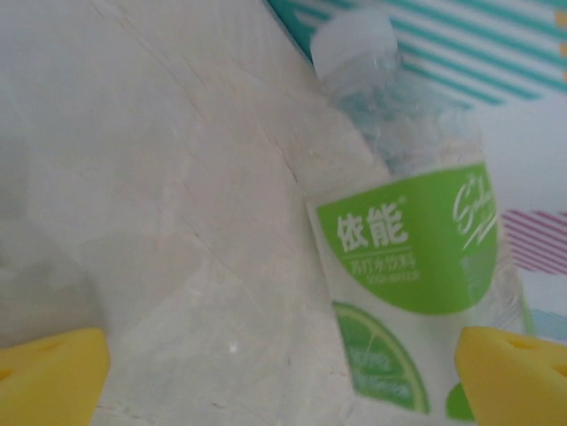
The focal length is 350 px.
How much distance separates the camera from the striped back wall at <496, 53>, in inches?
5.1 inches.

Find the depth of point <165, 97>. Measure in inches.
4.2 inches.

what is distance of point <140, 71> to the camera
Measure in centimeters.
10.1 centimeters.

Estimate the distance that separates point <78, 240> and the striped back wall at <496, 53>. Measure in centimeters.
15.6 centimeters.

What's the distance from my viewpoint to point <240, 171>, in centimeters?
12.7 centimeters.

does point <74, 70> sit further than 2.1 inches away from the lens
Yes.

